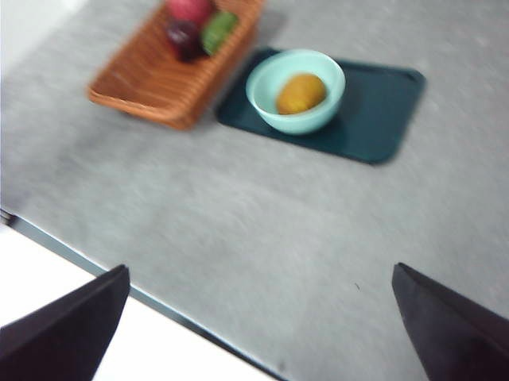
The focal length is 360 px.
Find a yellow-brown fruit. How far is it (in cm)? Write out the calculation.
Position in the image: (219, 32)
Opposite edges: (207, 23), (226, 38)
Size in the image = sqrt((226 - 207)**2 + (38 - 23)**2) = 24 px
True size ~ 4.0 cm
Distance = focal length * true size / size in the image = 360 * 4.0 / 24 = 60.0 cm
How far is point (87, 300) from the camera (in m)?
0.10
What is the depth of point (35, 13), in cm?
77.7
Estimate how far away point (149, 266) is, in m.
0.43
